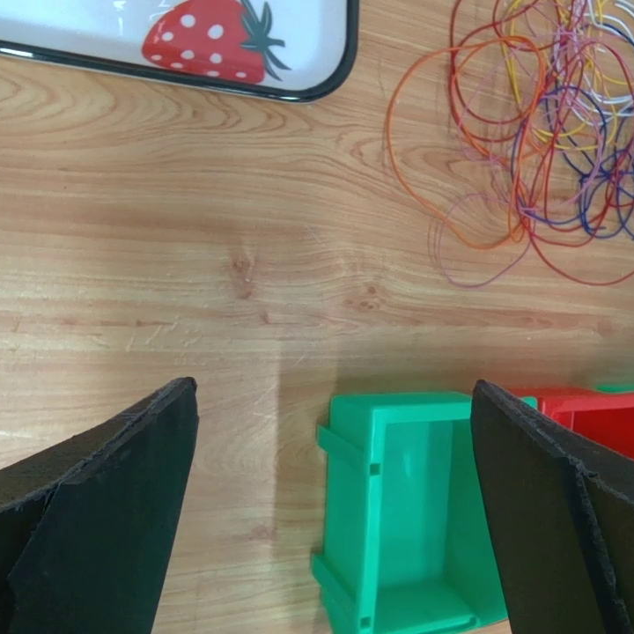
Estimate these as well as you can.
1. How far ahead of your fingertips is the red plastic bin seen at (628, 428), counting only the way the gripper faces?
0.133 m.
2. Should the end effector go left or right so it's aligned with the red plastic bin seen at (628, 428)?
Right.
